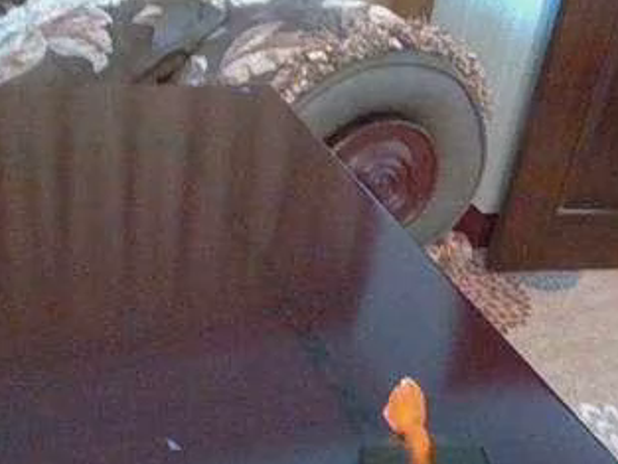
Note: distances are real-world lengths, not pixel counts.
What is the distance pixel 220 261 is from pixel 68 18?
78.8cm

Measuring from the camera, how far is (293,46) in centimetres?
86.2

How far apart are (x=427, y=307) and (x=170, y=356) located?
0.100 meters

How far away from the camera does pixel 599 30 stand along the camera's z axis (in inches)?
63.01

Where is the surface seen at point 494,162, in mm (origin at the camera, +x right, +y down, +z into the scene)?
(447, -165, 1840)

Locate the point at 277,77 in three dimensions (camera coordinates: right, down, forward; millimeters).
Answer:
(-32, -162, 836)

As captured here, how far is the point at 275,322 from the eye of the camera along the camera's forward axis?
269mm

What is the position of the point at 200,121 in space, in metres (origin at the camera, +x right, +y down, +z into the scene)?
(-0.054, -0.056, 0.403)

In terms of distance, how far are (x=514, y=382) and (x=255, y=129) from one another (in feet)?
0.668

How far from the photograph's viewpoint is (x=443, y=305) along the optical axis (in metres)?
0.294

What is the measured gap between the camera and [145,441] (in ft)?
0.705

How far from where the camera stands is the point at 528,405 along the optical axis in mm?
252

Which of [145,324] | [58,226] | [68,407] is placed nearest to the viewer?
[68,407]

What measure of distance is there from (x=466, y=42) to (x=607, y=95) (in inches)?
15.45

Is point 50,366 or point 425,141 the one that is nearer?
point 50,366

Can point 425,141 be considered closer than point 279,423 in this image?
No

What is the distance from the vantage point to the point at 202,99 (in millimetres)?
429

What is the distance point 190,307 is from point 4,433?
77mm

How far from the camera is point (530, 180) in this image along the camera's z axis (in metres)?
1.762

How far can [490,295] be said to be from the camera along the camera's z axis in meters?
1.776

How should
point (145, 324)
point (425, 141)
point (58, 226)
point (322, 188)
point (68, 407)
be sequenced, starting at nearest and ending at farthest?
point (68, 407), point (145, 324), point (58, 226), point (322, 188), point (425, 141)

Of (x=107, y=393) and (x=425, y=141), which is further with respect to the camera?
(x=425, y=141)

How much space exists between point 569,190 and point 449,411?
1.669m
